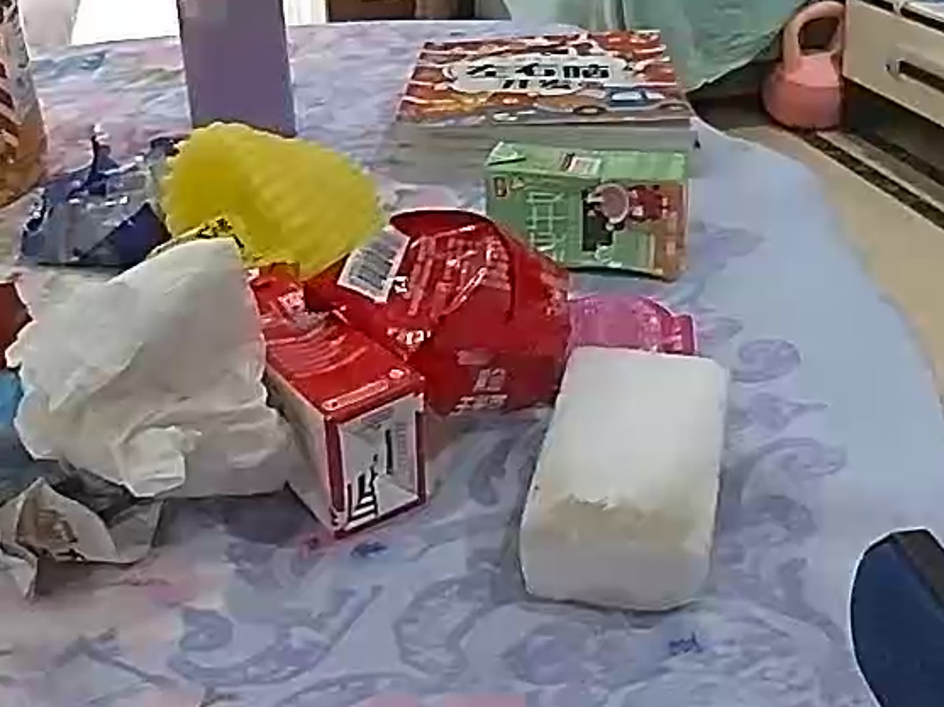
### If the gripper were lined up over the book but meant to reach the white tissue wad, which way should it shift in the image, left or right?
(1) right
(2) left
(2) left

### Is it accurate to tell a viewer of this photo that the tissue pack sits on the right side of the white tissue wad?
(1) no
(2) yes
(2) yes

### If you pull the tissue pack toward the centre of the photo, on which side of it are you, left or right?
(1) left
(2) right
(1) left

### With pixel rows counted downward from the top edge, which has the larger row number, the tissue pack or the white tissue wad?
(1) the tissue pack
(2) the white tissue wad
(1) the tissue pack

